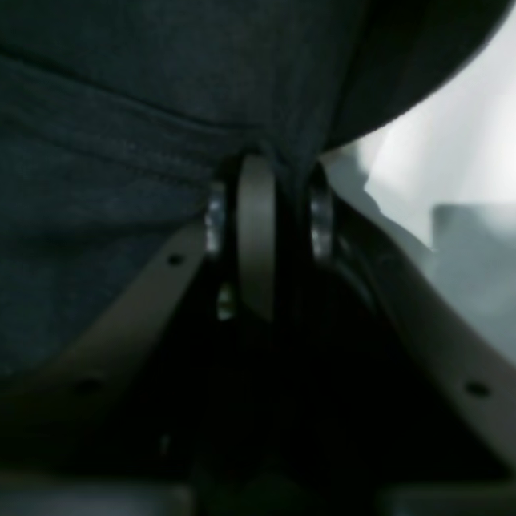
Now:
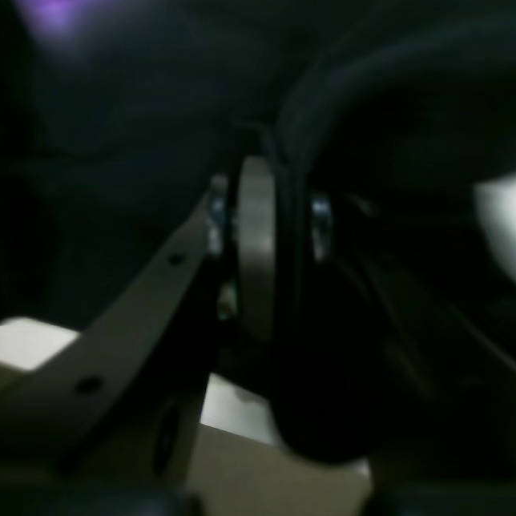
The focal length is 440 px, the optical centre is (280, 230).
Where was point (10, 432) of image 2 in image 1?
on the gripper
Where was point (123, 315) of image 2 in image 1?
on the gripper
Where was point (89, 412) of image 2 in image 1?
on the gripper
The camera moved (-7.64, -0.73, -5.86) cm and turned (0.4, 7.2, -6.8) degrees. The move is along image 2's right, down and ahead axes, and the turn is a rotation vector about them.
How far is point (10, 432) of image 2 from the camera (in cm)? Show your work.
Same point in image 1: it moves with the camera, so can't triangulate
Depth: about 4.9 cm
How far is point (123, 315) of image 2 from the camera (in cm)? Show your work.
Same point in image 1: it moves with the camera, so can't triangulate
Depth: about 7.1 cm
